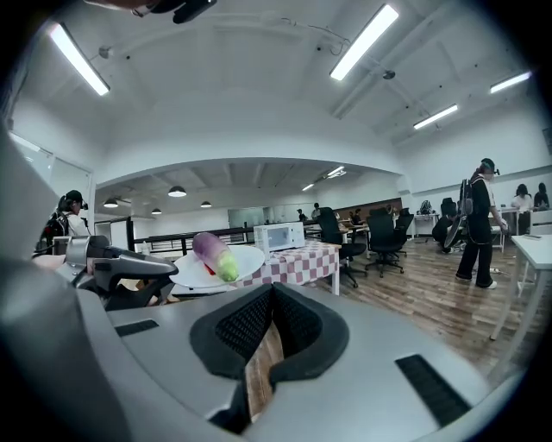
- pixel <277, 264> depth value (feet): 3.1
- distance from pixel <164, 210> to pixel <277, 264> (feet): 23.4
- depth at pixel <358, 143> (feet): 9.1
